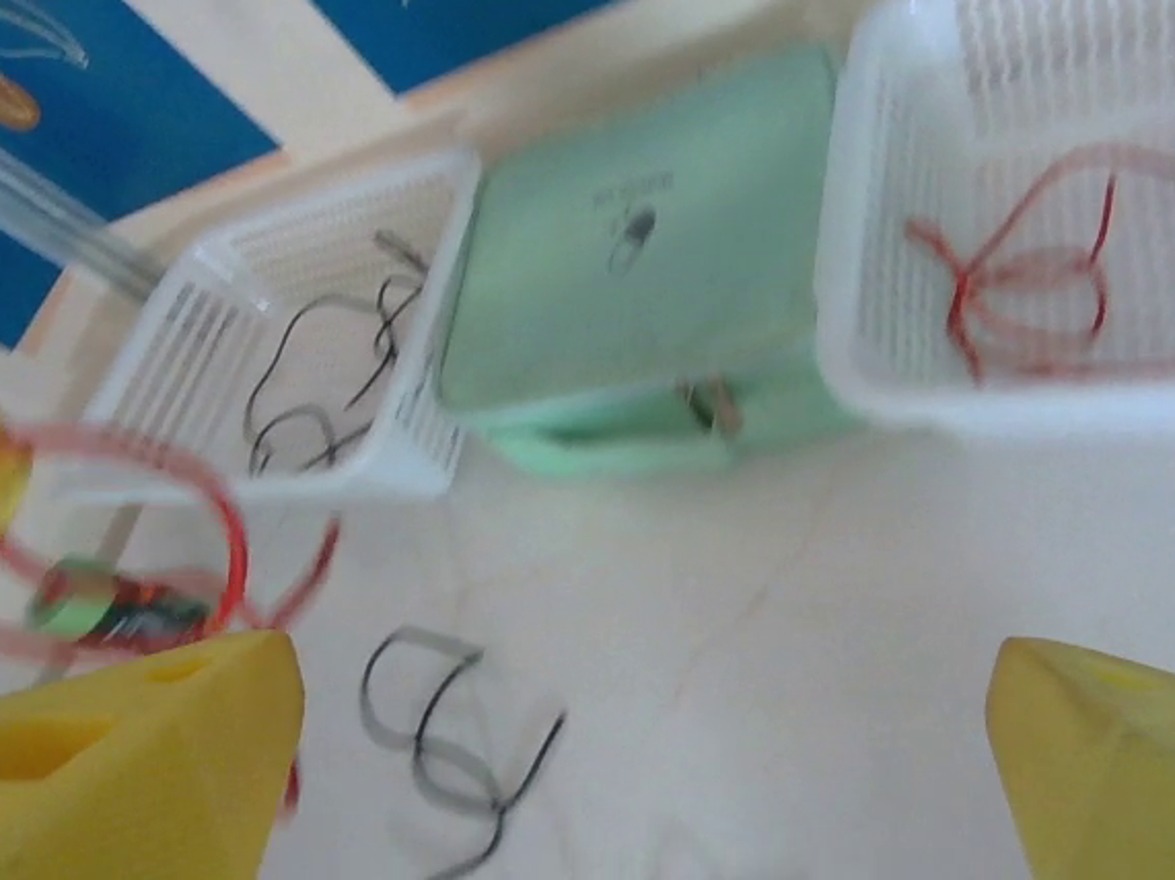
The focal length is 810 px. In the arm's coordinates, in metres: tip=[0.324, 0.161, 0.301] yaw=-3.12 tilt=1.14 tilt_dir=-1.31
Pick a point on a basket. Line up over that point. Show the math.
Basket: at (1056, 253)
Going straight down, the gripper lands at: (1005, 869)
Error right in the image ~ 0.092 m
Error up in the image ~ 0.270 m
Image right, in the arm's axes = (cos(yaw), sin(yaw)) = (cos(-3.12), sin(-3.12)) = (-1.000, -0.022)
Image up, in the arm's axes = (-sin(yaw), cos(yaw)) = (0.022, -1.000)
Move = error right * image right + error up * image up = 0.092 * (-1.000, -0.022) + 0.270 * (0.022, -1.000) = (-0.086, -0.272) m
New position = tip + move = (0.324, 0.161) + (-0.086, -0.272) = (0.238, -0.111) m
Length of the move = sqrt((-0.086)**2 + (-0.272)**2) = 0.285 m
Lined up before the move (within 0.02 m)? 0.285 >= 0.02, so no
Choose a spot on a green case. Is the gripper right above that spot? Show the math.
Green case: at (634, 319)
Going straight down, the gripper lands at: (1005, 869)
Error right in the image ~ -0.112 m
Error up in the image ~ 0.245 m
Image right, in the arm's axes = (cos(yaw), sin(yaw)) = (cos(-3.12), sin(-3.12)) = (-1.000, -0.022)
Image up, in the arm's axes = (-sin(yaw), cos(yaw)) = (0.022, -1.000)
Move = error right * image right + error up * image up = -0.112 * (-1.000, -0.022) + 0.245 * (0.022, -1.000) = (0.117, -0.243) m
New position = tip + move = (0.324, 0.161) + (0.117, -0.243) = (0.441, -0.082) m
Length of the move = sqrt(0.117**2 + (-0.243)**2) = 0.270 m
Lined up (within 0.02 m)? 0.270 >= 0.02, so no
